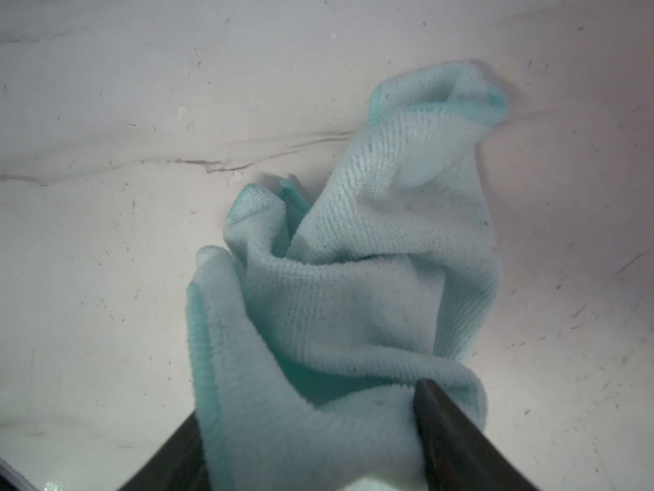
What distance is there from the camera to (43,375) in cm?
20.2

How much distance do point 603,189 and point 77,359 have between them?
13.32 inches

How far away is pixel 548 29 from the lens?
5.37 inches

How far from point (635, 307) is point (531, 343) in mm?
50

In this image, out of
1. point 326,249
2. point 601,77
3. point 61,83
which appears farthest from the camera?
point 61,83

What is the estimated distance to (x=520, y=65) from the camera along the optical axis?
0.14 meters

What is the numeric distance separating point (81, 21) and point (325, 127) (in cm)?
18.1

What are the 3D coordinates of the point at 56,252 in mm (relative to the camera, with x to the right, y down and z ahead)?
(-194, 5, 193)

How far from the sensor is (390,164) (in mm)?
112

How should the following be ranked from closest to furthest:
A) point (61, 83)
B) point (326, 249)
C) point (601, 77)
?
point (326, 249) < point (601, 77) < point (61, 83)

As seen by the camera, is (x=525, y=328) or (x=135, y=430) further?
(x=135, y=430)

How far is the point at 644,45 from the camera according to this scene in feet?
0.43

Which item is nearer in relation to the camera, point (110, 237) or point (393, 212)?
point (393, 212)

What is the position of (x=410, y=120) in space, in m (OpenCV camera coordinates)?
(0.035, -0.048, 0.113)

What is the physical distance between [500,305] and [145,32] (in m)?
0.26

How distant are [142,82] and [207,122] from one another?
0.05 m

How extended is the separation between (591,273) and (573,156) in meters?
0.06

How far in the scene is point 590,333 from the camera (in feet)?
0.47

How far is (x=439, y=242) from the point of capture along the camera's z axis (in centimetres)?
12.3

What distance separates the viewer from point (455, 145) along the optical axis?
12.8 cm

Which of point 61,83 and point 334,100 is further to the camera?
point 61,83

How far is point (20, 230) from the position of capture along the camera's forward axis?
7.75 inches

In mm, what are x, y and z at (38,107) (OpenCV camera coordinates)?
(-202, -90, 187)
